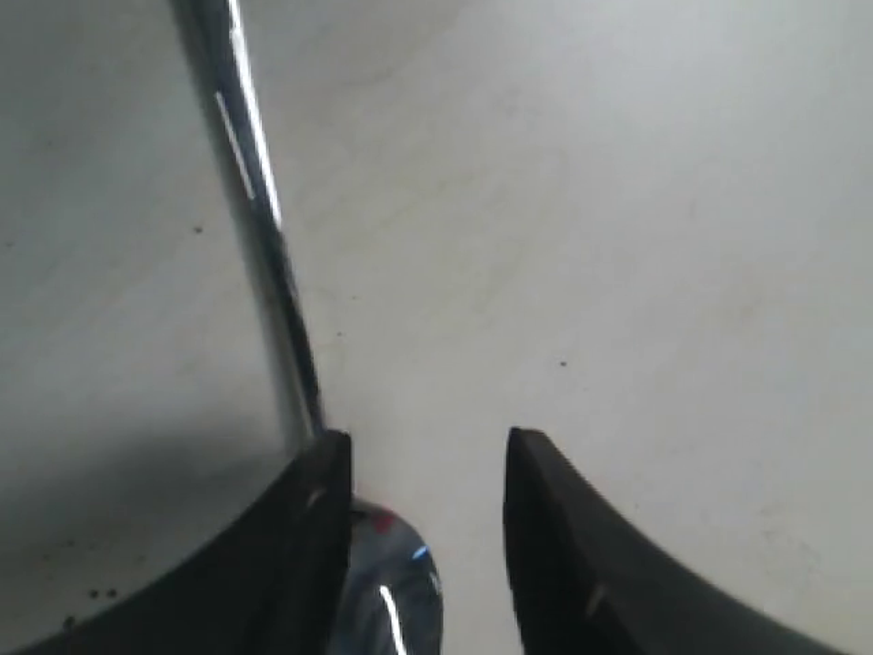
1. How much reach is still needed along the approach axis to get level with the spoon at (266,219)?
31 mm
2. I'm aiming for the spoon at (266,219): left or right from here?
left
